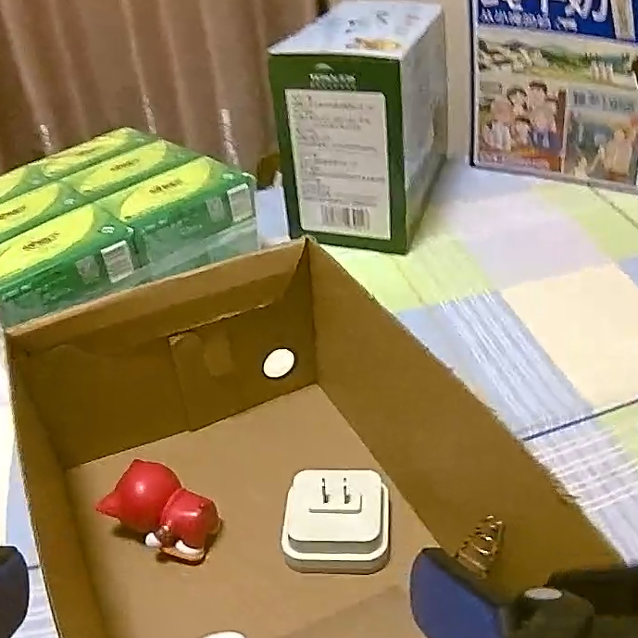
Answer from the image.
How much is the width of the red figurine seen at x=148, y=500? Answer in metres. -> About 0.041 m.
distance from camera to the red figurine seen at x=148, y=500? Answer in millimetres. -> About 418 mm.
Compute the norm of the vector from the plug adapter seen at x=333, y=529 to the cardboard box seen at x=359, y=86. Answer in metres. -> About 0.390 m.
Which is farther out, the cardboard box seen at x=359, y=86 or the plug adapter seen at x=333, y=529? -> The cardboard box.
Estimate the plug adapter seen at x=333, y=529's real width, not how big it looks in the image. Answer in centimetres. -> About 6.2 cm.
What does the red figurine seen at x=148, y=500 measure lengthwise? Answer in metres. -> About 0.067 m.
